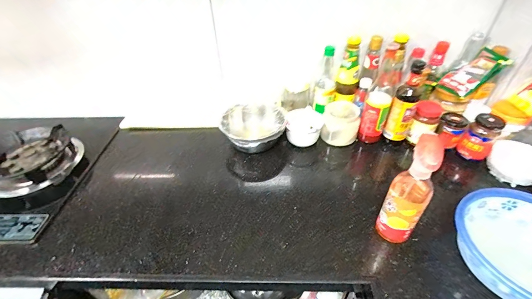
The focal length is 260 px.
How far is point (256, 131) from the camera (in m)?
0.746
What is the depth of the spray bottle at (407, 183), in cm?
49.8
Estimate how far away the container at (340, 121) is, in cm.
79.7
